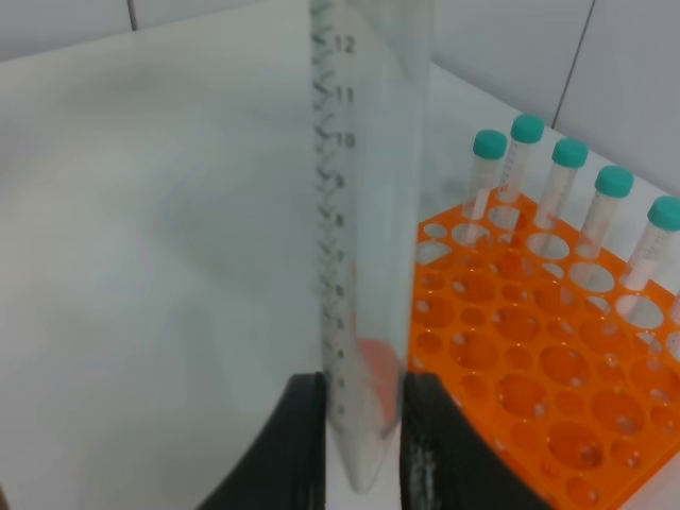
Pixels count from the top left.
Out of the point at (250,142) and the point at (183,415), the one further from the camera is the point at (250,142).
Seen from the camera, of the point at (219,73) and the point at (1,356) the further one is the point at (219,73).
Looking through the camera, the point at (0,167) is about 54.6 centimetres away.
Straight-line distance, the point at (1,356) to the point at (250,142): 28.5 centimetres.
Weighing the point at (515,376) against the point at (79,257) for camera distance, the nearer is the point at (515,376).
